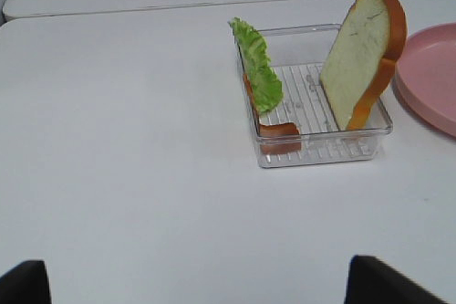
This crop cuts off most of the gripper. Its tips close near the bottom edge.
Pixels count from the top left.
To point the jaws dead-on at the crust @ (x=397, y=36), how much should they move horizontally and vertically in the gripper's own frame, in m?
0.186 right; 0.041 up
How far in the gripper's pointing direction does the crust @ (x=397, y=36) lie beyond the fingertips, in m? Leave out the unit.
0.323
